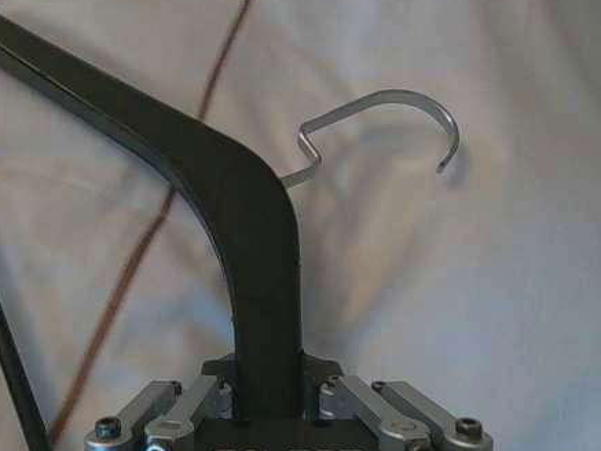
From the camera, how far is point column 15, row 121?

276mm

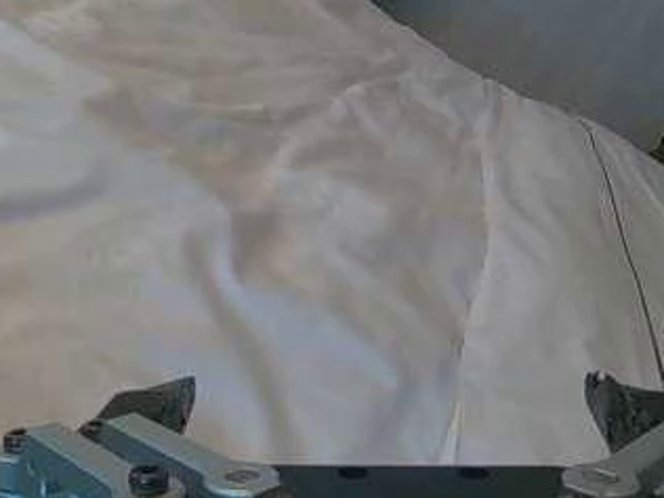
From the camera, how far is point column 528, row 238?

862mm

